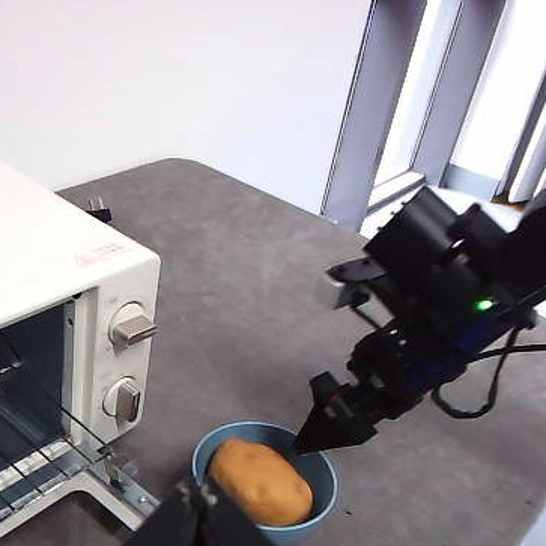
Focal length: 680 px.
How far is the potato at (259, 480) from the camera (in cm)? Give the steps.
True size ≈ 8.9 cm
Opposite edges: (222, 443), (300, 520)
Size in pixels = √((300 - 222)² + (520 - 443)²) = 110 px
Distance = focal length × true size / size in pixels = 680 × 8.9 / 110 = 55.0 cm
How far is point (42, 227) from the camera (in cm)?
52.0
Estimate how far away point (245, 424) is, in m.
0.604
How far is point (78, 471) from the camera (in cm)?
58.3
